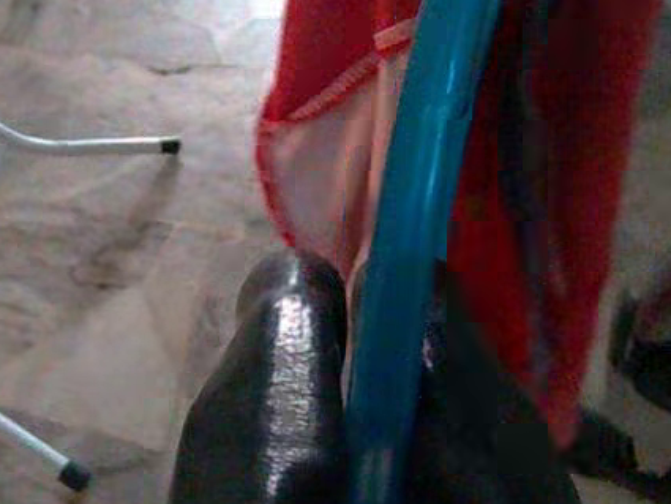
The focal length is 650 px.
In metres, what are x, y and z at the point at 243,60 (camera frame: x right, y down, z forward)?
(-0.154, -0.320, 1.058)

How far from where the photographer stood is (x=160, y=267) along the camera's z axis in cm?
89.2

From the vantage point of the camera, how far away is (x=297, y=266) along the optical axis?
0.081 m

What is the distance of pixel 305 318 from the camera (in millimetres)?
71

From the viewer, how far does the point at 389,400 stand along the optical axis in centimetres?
6.1

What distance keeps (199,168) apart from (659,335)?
716 millimetres

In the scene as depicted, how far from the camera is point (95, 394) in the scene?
0.816 meters

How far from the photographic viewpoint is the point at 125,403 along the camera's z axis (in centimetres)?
80.7

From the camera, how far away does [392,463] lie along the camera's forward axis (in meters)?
0.060

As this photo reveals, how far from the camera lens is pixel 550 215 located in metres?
0.123

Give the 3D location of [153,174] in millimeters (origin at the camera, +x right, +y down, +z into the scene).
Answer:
(-279, -119, 965)

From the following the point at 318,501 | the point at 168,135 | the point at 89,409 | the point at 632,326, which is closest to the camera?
the point at 318,501

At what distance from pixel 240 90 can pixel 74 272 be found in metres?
0.386

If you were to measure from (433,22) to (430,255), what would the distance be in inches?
1.05

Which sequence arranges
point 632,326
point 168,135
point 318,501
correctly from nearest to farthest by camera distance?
point 318,501, point 632,326, point 168,135

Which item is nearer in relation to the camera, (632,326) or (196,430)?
(196,430)

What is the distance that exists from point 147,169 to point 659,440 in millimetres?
760

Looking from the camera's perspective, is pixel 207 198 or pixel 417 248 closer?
pixel 417 248

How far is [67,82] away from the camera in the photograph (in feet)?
3.549

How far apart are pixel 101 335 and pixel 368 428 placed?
2.822 ft

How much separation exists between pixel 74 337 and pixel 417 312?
879 millimetres

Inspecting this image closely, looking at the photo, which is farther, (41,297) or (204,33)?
(204,33)

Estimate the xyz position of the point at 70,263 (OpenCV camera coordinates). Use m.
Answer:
(-0.387, 0.016, 0.909)
